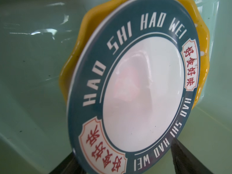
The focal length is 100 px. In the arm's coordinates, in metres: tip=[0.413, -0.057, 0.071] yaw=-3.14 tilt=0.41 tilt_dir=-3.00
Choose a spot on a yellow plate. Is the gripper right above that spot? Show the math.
Yellow plate: at (202, 33)
Spot straight below the gripper: (129, 141)
Error right in the image ≈ 0.114 m
Error up in the image ≈ 0.092 m
Image right, in the arm's axes = (cos(yaw), sin(yaw)) = (cos(-3.14), sin(-3.14)) = (-1.000, -0.002)
Image up, in the arm's axes = (-sin(yaw), cos(yaw)) = (0.002, -1.000)
Move = error right × image right + error up × image up = 0.114 × (-1.000, -0.002) + 0.092 × (0.002, -1.000) = (-0.114, -0.092) m
Goal = tip + move = (0.413, -0.057) + (-0.114, -0.092) = (0.299, -0.149) m
Distance to move = √((-0.114)² + (-0.092)²) = 0.146 m
Lined up (within 0.02 m)? 0.146 ≥ 0.02, so no
